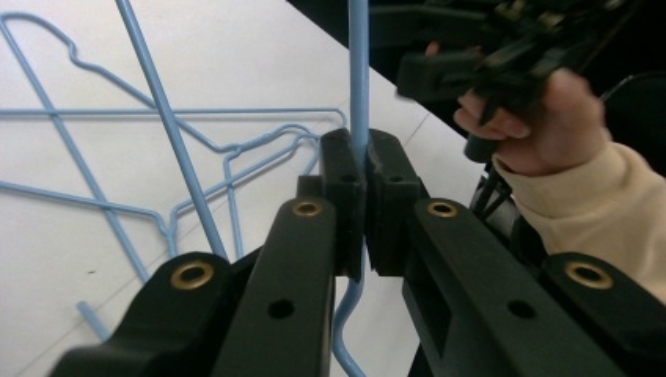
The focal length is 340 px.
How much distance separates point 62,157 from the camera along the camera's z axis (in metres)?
0.248

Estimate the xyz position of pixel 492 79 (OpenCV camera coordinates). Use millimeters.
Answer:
(83, -57, 176)

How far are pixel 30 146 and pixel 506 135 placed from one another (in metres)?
0.344

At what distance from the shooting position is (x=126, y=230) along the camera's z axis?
239 millimetres

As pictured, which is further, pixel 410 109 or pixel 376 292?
pixel 410 109

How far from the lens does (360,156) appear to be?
0.347 ft

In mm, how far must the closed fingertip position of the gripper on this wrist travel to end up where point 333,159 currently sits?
11

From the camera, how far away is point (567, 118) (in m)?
0.217

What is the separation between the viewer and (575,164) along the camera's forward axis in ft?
0.829

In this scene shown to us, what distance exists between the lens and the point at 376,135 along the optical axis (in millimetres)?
112

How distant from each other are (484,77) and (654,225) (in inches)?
8.23

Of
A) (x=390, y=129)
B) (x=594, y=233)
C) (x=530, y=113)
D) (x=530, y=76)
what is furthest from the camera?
(x=390, y=129)

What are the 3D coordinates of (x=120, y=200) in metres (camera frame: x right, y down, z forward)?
(-0.156, 0.008, 0.249)

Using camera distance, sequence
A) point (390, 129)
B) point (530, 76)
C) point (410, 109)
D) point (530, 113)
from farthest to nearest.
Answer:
point (410, 109) → point (390, 129) → point (530, 113) → point (530, 76)

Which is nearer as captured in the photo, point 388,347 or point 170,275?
point 170,275

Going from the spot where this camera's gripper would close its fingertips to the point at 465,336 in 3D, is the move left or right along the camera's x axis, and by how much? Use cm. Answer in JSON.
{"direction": "right", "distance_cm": 1.8}

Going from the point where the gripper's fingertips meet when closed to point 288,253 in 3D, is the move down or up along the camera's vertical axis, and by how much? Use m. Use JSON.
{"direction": "down", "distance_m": 0.017}

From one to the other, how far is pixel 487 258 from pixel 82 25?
407mm

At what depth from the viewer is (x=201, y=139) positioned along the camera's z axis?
30.5 centimetres

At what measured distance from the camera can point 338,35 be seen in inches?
20.39

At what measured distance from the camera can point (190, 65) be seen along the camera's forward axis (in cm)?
35.2

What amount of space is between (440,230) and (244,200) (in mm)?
240

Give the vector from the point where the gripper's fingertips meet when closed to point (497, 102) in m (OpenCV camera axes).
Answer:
(0.091, -0.045, 0.090)

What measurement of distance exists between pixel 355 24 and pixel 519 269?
72mm

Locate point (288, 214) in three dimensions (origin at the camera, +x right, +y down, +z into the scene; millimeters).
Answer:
(-10, 6, 78)

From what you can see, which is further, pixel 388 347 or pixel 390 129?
pixel 390 129

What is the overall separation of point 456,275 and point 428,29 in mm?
217
